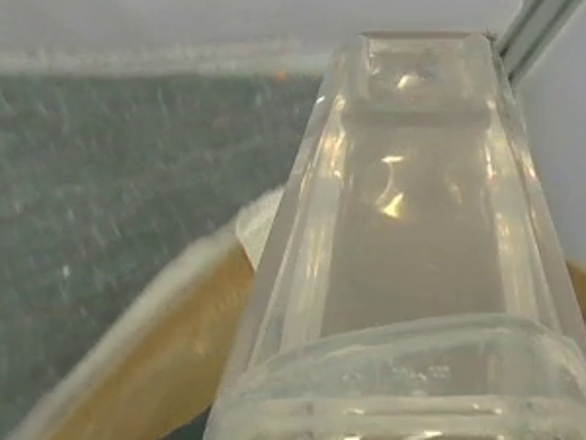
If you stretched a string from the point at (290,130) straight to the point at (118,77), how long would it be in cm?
roughly 13.9 cm

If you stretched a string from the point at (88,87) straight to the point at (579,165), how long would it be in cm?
roughly 41.0 cm

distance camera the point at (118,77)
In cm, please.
roughly 64.6 cm

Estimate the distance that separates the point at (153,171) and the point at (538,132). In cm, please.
roughly 35.6 cm

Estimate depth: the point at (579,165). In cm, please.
roughly 64.9 cm

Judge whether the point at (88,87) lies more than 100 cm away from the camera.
no

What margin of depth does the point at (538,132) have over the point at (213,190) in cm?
roughly 9.4 cm

